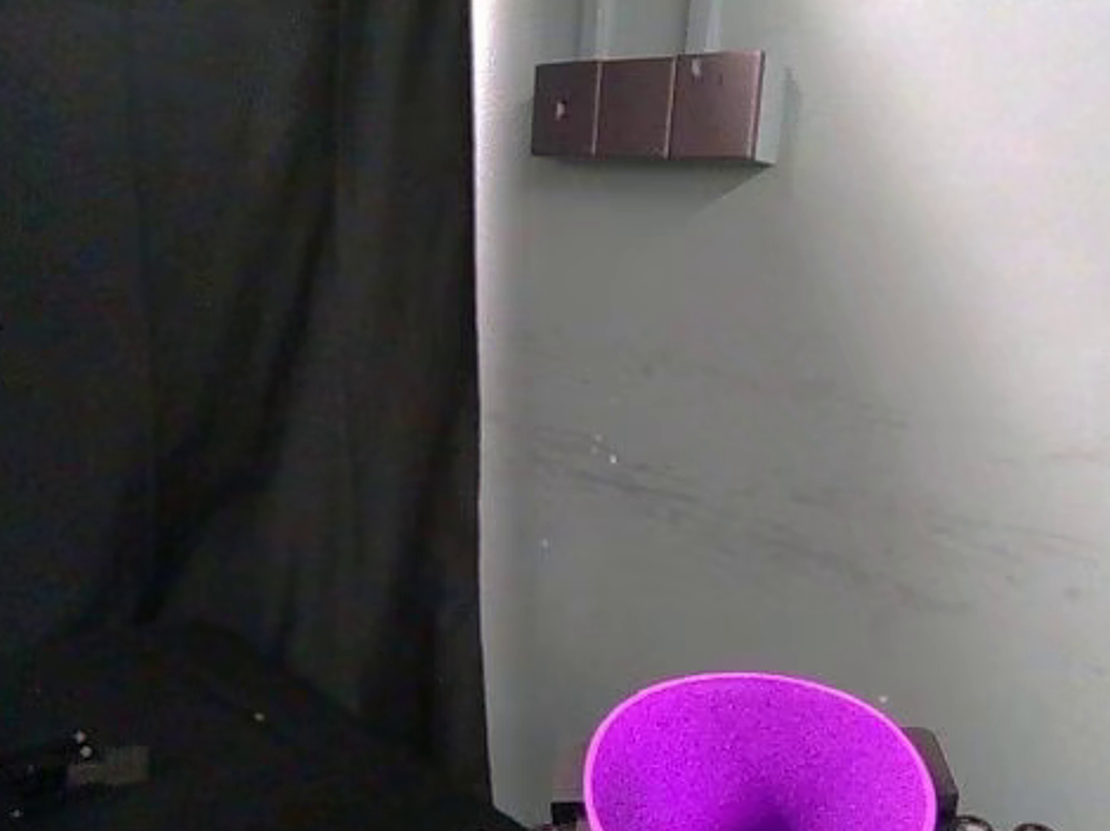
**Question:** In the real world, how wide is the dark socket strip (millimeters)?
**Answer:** 91mm

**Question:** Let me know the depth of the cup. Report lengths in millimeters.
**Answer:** 162mm

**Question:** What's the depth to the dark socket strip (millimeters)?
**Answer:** 835mm

